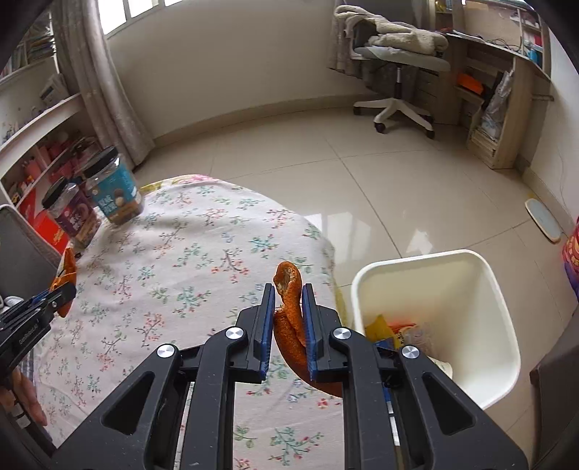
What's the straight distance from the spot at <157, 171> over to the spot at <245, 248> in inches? 47.7
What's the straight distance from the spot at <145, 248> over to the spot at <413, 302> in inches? 18.5
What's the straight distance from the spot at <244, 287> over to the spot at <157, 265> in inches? 6.5
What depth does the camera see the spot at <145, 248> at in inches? 13.5
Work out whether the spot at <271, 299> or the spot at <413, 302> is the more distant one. spot at <413, 302>
